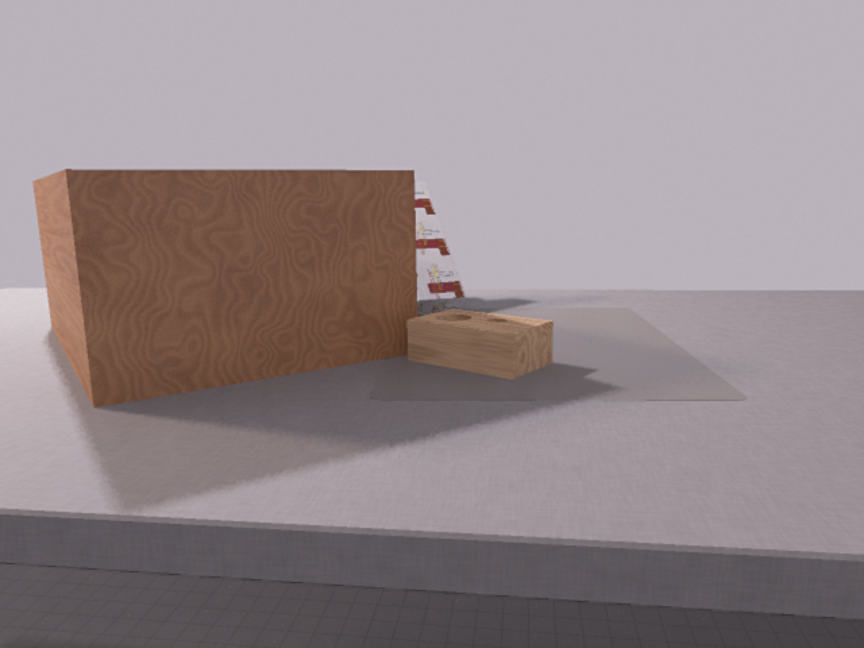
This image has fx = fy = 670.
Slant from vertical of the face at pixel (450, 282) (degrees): 43
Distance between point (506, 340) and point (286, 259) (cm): 18.7
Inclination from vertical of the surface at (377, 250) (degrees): 0
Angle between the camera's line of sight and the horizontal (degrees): 11
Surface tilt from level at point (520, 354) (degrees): 90
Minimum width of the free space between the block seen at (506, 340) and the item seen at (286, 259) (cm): 0.9
